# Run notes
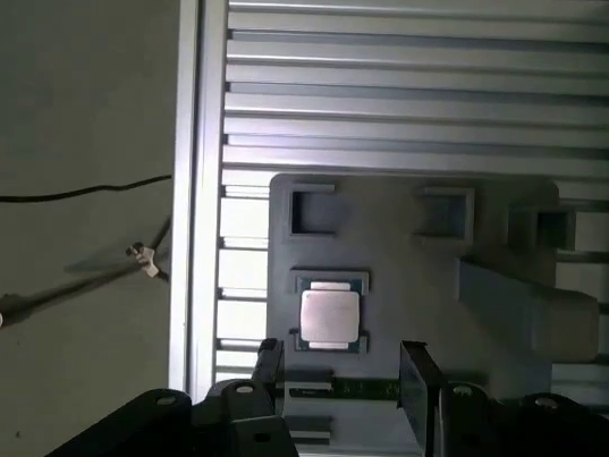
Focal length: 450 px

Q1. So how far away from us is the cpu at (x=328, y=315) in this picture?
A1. Roughly 0.326 meters.

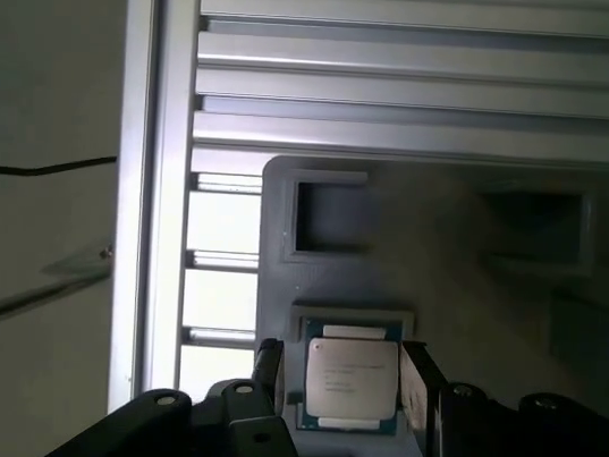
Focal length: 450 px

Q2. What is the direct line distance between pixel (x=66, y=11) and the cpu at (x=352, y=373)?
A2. Roughly 1.166 meters.

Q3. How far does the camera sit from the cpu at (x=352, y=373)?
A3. Roughly 0.208 meters.

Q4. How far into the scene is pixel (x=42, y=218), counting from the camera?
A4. Roughly 1.058 meters.

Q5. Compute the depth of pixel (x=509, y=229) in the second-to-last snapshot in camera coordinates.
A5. Roughly 0.331 meters.

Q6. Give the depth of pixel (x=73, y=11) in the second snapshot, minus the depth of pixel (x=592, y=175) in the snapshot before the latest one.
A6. 0.701 meters.

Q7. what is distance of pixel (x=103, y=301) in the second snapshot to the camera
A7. Roughly 1.060 meters.

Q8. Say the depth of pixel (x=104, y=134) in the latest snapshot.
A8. Roughly 1.045 meters.

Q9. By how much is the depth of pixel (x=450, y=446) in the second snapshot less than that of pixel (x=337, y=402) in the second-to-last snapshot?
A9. 0.253 meters.

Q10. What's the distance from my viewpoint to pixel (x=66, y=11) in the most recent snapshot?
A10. Roughly 1.038 meters.

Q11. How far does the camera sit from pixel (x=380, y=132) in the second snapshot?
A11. Roughly 0.223 meters.

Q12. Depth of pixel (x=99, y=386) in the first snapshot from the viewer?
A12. Roughly 1.195 meters.

